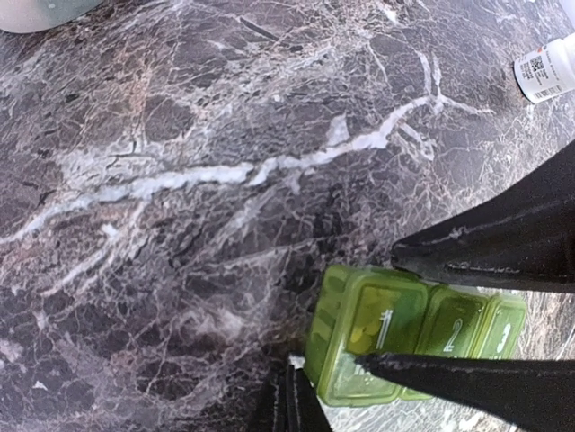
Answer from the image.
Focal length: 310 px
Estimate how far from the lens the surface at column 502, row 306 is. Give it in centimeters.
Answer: around 8.3 cm
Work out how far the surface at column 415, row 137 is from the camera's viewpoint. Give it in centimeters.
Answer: around 11.6 cm
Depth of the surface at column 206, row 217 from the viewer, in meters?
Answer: around 0.093 m
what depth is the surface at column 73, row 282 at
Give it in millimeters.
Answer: around 80 mm
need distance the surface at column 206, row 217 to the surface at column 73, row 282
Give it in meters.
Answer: around 0.048 m
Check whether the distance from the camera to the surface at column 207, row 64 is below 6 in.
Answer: yes
